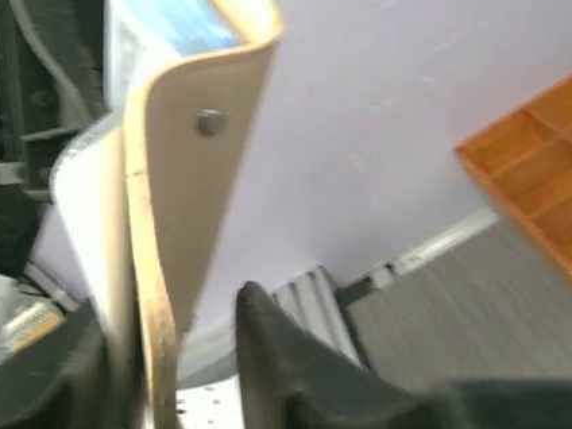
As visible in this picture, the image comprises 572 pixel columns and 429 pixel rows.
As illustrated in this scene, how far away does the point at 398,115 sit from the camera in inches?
28.06

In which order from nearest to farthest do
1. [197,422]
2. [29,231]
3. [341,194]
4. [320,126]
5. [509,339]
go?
[29,231] → [197,422] → [509,339] → [320,126] → [341,194]

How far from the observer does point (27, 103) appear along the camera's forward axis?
0.214 meters

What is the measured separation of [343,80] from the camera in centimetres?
67.8

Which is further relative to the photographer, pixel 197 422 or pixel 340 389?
pixel 197 422

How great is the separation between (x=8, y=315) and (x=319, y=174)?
0.452 meters

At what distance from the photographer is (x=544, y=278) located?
0.602 meters

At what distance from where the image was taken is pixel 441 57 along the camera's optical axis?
0.686 m

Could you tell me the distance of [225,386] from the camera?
46.9 cm

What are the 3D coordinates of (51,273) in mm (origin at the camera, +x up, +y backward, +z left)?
(-77, -733, 308)

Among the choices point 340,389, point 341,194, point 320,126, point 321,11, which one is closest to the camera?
point 340,389

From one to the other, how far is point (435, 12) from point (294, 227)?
29.6 cm

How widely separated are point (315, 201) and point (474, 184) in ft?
0.655

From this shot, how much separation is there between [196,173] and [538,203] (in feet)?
2.051

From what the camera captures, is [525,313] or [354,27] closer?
[525,313]

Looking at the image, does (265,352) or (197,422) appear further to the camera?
(197,422)

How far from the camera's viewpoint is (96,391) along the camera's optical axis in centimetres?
9.8

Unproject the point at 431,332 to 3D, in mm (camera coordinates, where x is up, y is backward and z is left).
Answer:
(-121, -625, -145)

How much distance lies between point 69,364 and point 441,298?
1.971 ft

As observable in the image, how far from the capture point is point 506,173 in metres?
0.667

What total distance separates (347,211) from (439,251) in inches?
4.71

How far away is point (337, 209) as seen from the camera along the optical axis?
2.511 feet

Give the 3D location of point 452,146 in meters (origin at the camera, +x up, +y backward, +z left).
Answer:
(0.082, -0.747, -0.197)
